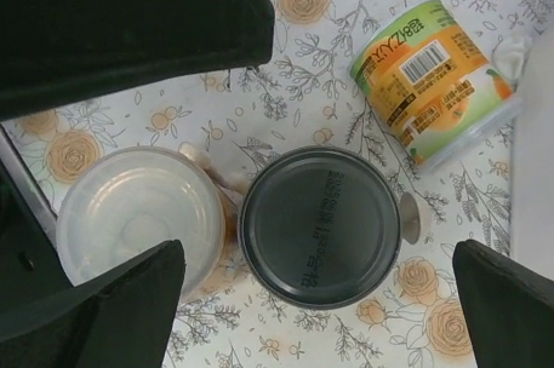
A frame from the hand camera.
(1) Moving rightward in the image from the white-lidded can at pixel (142, 228), is the gripper heading away from or toward the orange can at pixel (438, 82)?
Solution: Toward.
(2) Scanning the photo from the right edge inward, does the white-lidded can at pixel (142, 228) show up earlier than the orange can at pixel (438, 82)?
Solution: No.
(3) After applying np.flipud to the image, which would appear lower, the orange can at pixel (438, 82) or the white-lidded can at pixel (142, 228)?
Solution: The orange can.
